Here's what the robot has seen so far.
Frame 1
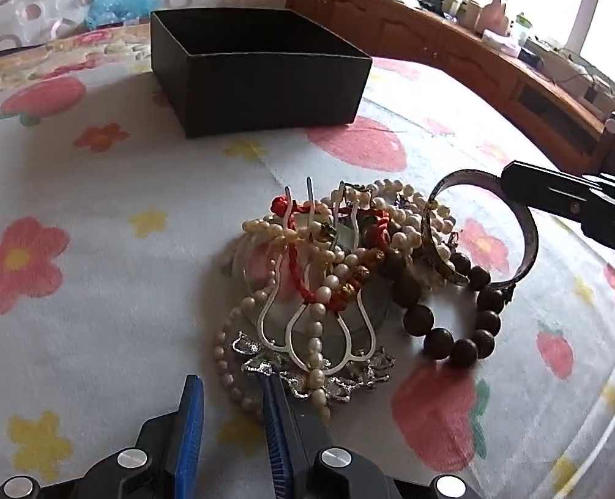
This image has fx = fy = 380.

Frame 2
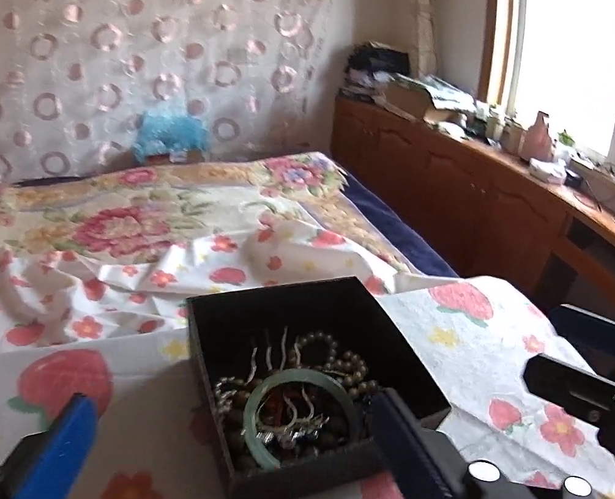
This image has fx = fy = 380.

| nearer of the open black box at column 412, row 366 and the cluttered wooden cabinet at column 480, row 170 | the open black box |
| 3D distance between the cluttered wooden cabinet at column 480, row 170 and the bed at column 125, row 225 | 1298 mm |
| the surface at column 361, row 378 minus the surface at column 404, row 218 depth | -1588 mm |
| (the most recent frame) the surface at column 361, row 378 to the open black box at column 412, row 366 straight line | 42 mm |
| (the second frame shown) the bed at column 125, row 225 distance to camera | 950 mm |
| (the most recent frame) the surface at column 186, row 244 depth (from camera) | 873 mm |
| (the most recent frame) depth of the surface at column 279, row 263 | 829 mm |
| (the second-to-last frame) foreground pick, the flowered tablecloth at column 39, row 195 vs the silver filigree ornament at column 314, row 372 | the silver filigree ornament |
